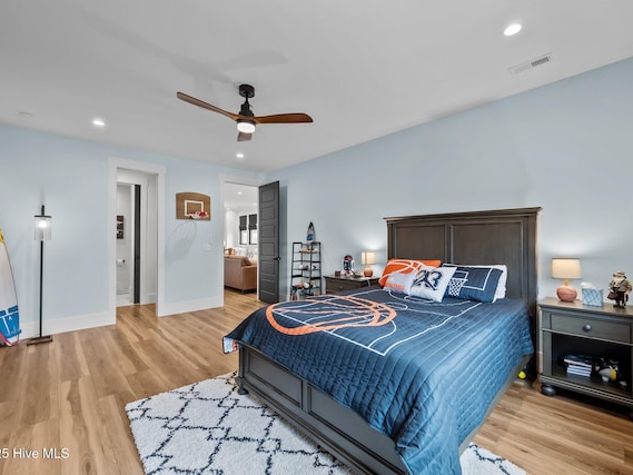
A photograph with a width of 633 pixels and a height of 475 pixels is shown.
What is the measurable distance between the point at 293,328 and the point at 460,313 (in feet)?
4.13

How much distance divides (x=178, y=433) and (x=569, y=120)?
160 inches

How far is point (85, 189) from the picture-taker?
442 centimetres

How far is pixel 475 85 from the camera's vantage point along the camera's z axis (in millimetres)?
2830

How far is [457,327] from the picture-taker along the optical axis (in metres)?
1.88

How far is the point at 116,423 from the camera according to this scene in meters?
2.11

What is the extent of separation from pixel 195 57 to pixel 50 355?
348 centimetres

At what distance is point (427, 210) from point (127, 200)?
6286 mm

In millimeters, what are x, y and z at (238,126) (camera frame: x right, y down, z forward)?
(-711, -1021, 2786)

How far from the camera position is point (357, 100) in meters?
3.17

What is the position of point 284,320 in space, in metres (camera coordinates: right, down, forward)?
(-0.22, 0.59, 2.13)

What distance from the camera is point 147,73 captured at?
265 cm

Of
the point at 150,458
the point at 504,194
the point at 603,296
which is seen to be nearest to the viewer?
the point at 150,458

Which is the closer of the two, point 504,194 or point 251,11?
point 251,11

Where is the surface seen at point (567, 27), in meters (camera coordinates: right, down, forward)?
(1.76, -1.47, 2.07)

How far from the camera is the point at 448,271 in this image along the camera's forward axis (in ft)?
9.41

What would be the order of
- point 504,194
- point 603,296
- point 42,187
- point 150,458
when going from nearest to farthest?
point 150,458
point 603,296
point 504,194
point 42,187

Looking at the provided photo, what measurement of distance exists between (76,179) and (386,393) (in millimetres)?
5002

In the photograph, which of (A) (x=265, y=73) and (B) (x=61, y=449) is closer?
(B) (x=61, y=449)

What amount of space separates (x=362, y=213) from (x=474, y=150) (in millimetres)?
1770

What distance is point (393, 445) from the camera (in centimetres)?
141

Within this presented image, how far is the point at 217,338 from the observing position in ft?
12.8
